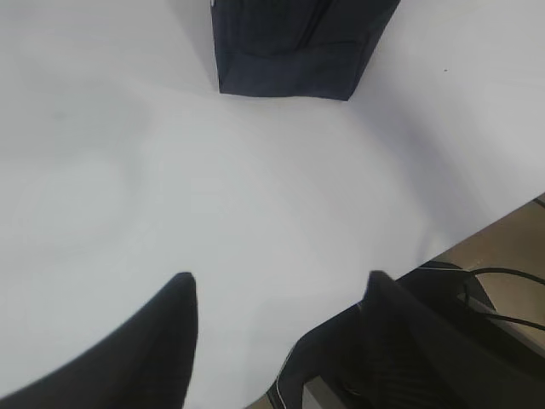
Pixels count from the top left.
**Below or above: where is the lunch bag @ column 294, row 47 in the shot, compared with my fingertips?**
The lunch bag @ column 294, row 47 appears above the fingertips in the shot.

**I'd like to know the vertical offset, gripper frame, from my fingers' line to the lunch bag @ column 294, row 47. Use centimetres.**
Target offset 6.1 cm up.

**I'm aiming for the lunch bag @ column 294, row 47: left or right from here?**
I'd say right.

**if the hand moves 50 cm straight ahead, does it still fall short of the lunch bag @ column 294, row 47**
no

